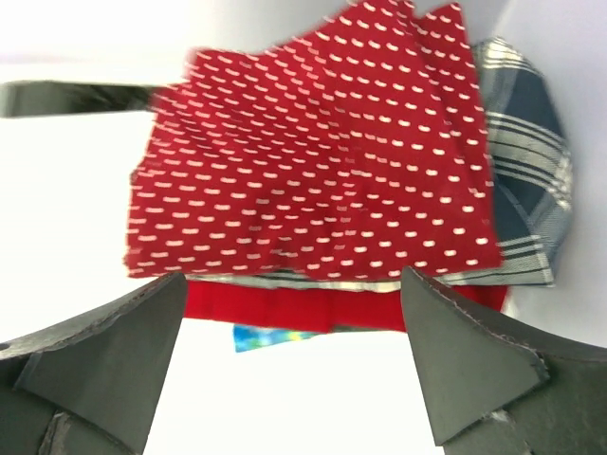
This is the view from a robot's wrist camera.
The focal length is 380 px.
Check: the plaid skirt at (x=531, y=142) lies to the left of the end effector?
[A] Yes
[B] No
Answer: B
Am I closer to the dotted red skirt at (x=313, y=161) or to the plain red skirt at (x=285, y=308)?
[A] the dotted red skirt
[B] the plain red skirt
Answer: A
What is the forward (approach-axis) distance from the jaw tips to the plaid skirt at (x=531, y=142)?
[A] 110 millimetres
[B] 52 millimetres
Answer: A
